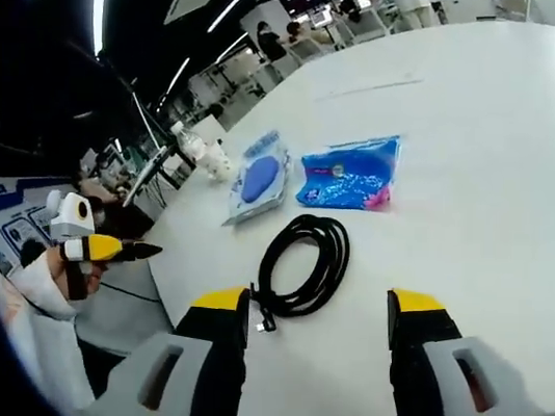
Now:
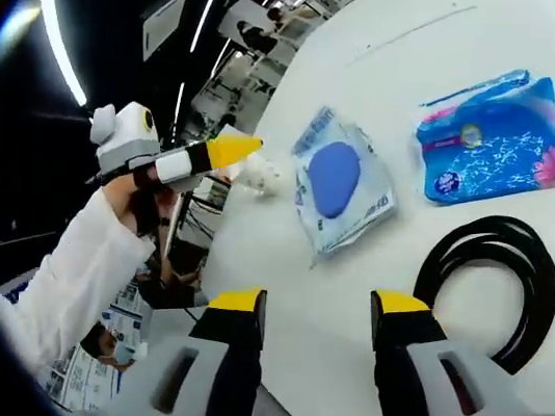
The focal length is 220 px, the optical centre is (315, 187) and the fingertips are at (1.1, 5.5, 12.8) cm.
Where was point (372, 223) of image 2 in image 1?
[263, 206]
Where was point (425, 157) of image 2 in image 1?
[307, 177]
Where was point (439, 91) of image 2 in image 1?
[345, 139]
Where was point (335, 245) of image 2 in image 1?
[241, 216]
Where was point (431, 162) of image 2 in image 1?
[310, 181]
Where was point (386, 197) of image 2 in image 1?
[277, 194]
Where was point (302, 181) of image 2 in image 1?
[242, 176]
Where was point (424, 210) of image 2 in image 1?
[295, 207]
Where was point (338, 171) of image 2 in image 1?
[263, 174]
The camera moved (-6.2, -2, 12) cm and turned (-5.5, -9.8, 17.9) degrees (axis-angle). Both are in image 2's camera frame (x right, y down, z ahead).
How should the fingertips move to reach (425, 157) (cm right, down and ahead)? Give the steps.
In image 1: (307, 177)
Lens distortion: too large to triangulate
Depth ≈ 16.6 cm
Right of the camera ≈ 9.2 cm
Down from the camera ≈ -2.5 cm
Offset = (right, down, depth) - fingertips = (9.2, -2.5, 16.6) - (1.1, 5.5, 12.8) = (8.1, -8.0, 3.8) cm
Would the fingertips close on that exact spot? no
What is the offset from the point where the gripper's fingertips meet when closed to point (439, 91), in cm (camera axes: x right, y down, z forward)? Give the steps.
In image 1: (345, 139)
Lens distortion: too large to triangulate
Depth ≈ 19.3 cm
Right of the camera ≈ 13.4 cm
Down from the camera ≈ -10.4 cm
Offset = (right, down, depth) - fingertips = (13.4, -10.4, 19.3) - (1.1, 5.5, 12.8) = (12.3, -15.9, 6.5) cm
Would the fingertips close on that exact spot? no
